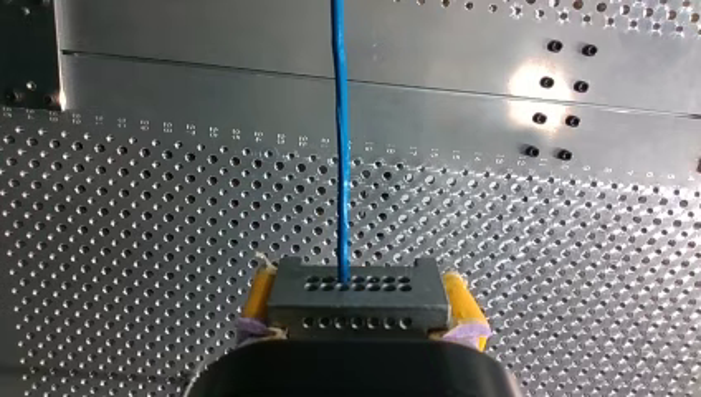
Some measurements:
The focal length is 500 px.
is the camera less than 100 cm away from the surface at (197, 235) Yes
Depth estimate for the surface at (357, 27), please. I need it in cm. About 41.6 cm.
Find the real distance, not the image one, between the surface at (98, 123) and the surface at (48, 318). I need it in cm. It's about 21.1 cm.
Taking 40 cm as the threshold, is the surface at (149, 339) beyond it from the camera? Yes
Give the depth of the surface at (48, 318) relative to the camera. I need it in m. Maybe 0.500 m.
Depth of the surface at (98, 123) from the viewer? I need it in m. The depth is 0.439 m.
